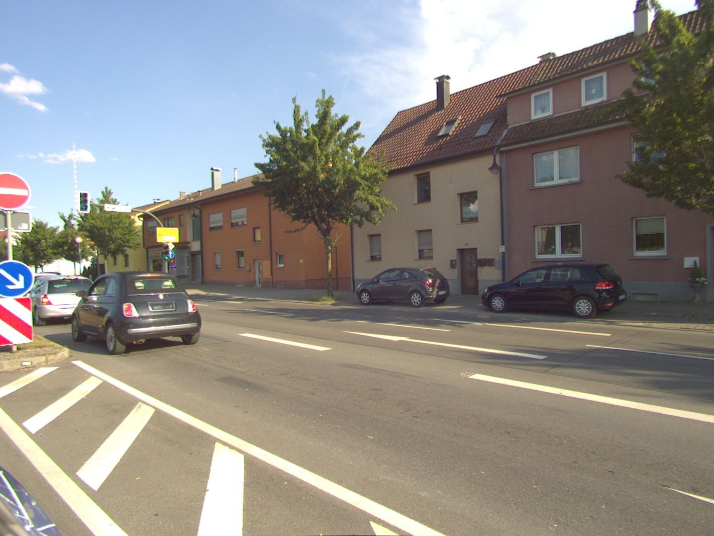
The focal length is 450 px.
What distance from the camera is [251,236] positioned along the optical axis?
32.7 m

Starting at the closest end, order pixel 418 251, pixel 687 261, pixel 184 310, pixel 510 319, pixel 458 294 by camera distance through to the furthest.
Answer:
pixel 184 310 < pixel 510 319 < pixel 687 261 < pixel 458 294 < pixel 418 251

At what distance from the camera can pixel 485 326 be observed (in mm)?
11291

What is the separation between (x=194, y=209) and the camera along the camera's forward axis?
39152 millimetres

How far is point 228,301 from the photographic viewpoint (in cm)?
2283

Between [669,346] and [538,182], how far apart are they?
10.7m

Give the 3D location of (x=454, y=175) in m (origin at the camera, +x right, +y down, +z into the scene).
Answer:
(4.34, -3.97, 19.67)

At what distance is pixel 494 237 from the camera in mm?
18367

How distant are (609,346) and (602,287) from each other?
13.2ft

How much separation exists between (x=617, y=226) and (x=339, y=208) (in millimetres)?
10360

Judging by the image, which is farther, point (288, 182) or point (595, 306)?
point (288, 182)

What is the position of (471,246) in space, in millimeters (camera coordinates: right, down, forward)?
(4956, -903, 19169)

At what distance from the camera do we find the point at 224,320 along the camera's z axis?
551 inches

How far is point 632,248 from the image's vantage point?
48.7ft

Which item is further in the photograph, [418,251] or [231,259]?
[231,259]

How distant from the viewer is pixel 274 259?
30.7m

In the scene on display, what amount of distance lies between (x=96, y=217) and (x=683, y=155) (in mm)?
43140

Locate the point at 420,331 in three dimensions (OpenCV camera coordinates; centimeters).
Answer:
(154, 148, 1074)

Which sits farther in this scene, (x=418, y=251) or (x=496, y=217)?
(x=418, y=251)

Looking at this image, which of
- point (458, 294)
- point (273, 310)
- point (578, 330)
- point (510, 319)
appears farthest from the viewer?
point (458, 294)

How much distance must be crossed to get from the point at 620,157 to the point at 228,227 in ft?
90.0

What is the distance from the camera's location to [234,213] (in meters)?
34.3

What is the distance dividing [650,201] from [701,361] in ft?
30.6
